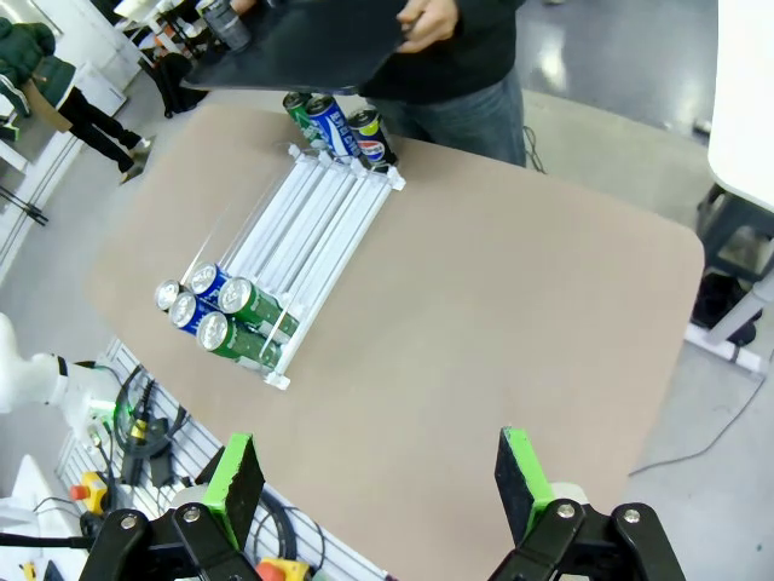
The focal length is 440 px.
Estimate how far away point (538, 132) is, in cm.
171.0
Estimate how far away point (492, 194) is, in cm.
63.4
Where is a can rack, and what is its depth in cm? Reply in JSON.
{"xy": [296, 241], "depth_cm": 71.7}
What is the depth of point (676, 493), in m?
1.065
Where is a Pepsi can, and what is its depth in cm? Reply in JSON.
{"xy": [371, 138], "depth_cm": 64.0}
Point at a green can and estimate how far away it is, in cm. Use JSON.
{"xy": [221, 335], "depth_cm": 52.6}
